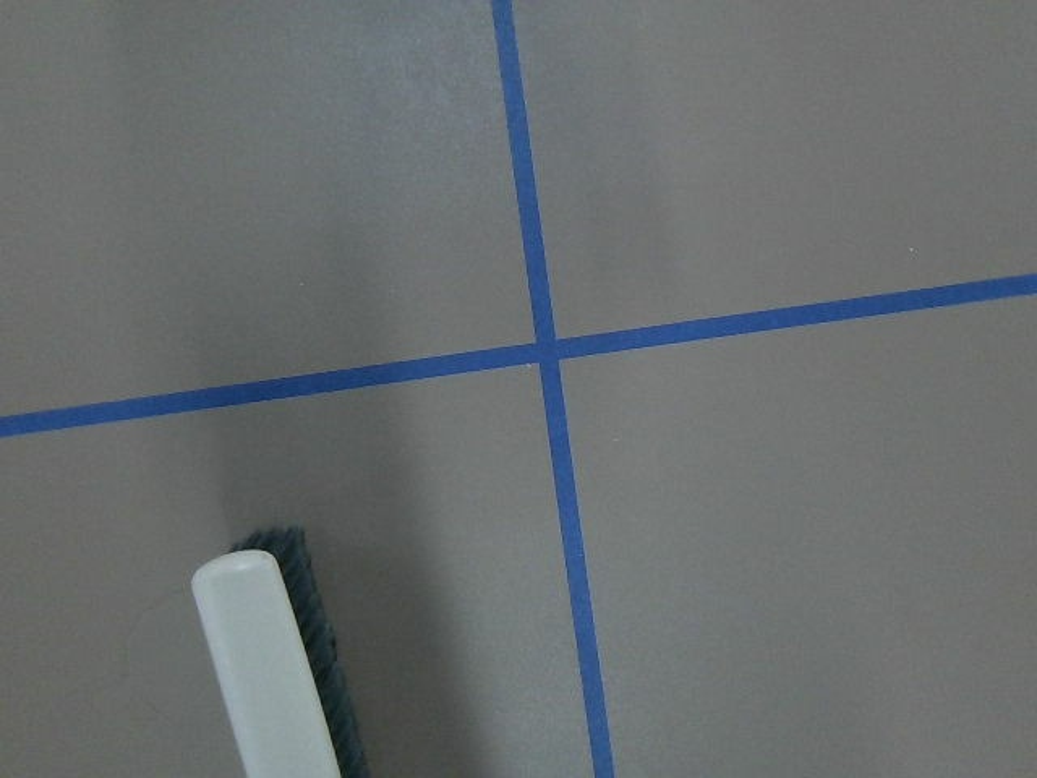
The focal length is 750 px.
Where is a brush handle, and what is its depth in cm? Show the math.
Position in the image: (250, 624)
Edges: (221, 684), (306, 658)
Span in pixels = sqrt((306 - 221)**2 + (684 - 658)**2) = 89 px
Real span ~ 3.7 cm
Depth = focal length * real span / span in pixels = 750 * 3.7 / 89 = 31.2 cm
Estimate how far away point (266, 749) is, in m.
0.32
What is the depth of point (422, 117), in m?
0.37
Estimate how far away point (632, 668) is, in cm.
37.1
